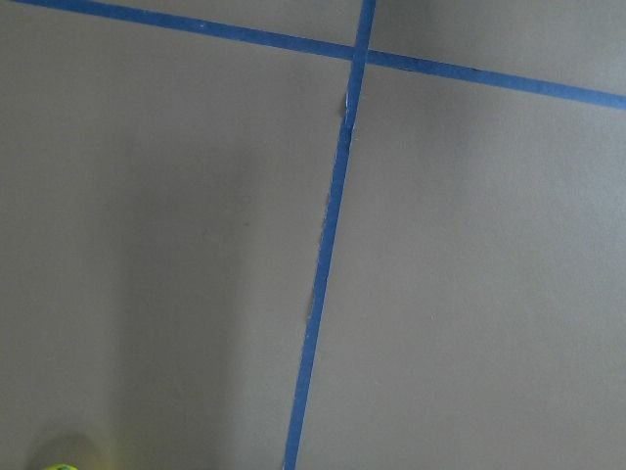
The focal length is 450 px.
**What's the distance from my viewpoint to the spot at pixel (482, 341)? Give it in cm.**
The spot at pixel (482, 341) sits about 35.0 centimetres away.

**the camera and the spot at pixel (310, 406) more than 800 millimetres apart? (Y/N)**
N

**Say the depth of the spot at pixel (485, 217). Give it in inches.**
Depth: 13.6 inches.

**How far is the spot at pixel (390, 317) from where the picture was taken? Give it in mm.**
347 millimetres.

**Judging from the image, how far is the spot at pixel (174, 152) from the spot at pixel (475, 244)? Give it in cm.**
About 23.7 centimetres.

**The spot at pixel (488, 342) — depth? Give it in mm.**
It's 350 millimetres away.

